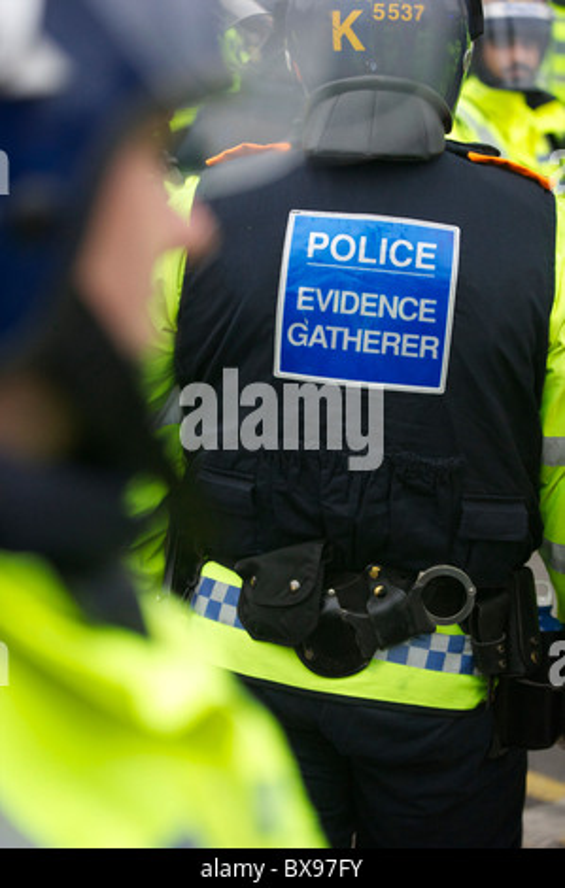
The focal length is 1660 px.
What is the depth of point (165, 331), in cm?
221.1
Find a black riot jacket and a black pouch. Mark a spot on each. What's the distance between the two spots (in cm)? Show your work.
Black riot jacket: at (426, 435), depth ≈ 215.3 cm
Black pouch: at (507, 628), depth ≈ 222.8 cm
Difference across the image ≈ 28.2 cm
Depth difference = 222.8 - 215.3 = 7.5 cm
Total distance = √(difference across the image² + depth difference²) = √(28.2² + 7.5²) = 29.2 cm
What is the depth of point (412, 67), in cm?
219.6
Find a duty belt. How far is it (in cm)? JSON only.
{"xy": [342, 633], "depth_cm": 217.9}
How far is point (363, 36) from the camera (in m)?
2.172
